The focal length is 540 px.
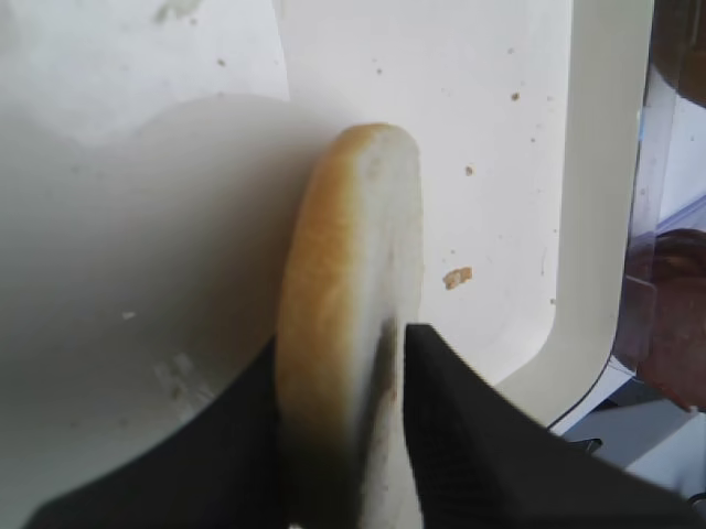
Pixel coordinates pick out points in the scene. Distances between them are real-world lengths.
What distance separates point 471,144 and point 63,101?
0.119 metres

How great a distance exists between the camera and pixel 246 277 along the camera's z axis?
0.466ft

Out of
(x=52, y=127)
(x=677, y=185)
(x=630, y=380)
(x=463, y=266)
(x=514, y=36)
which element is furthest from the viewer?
(x=630, y=380)

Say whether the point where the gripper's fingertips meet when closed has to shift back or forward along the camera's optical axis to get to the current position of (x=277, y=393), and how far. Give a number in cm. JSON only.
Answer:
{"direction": "back", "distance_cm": 3.5}

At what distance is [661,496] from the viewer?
0.184 ft

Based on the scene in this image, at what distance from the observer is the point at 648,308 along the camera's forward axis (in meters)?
0.231

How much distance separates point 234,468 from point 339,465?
0.021m

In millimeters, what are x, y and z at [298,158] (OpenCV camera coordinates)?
(-15, -21, 140)

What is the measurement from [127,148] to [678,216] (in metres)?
0.273

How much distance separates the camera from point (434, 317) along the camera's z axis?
0.194m

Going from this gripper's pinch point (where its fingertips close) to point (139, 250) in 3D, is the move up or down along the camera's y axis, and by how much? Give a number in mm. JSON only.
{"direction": "up", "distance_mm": 25}

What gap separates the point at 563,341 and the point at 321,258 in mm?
196

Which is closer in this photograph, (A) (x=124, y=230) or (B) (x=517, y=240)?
(A) (x=124, y=230)

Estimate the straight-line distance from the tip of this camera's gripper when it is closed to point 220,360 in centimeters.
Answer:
4.5

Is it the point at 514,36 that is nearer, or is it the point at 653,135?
the point at 514,36

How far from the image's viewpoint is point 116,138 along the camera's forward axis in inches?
4.48

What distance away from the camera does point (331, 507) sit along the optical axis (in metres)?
0.083

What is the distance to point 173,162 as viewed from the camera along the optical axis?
12.2 centimetres

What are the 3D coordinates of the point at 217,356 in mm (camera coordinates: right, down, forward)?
(-36, 31, 145)

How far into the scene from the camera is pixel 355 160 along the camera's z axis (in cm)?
8.3

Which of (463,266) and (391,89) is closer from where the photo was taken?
(391,89)

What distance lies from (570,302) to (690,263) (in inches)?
1.94

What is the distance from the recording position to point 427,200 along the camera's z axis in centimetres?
17.3

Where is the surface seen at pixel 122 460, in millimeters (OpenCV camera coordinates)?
(-58, 56, 138)

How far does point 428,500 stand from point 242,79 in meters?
0.097

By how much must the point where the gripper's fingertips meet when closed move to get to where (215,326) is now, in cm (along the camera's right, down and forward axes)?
(-3.7, -0.5, 2.0)

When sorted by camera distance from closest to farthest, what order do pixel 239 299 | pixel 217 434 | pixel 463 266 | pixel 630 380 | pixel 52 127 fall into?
pixel 217 434
pixel 52 127
pixel 239 299
pixel 463 266
pixel 630 380
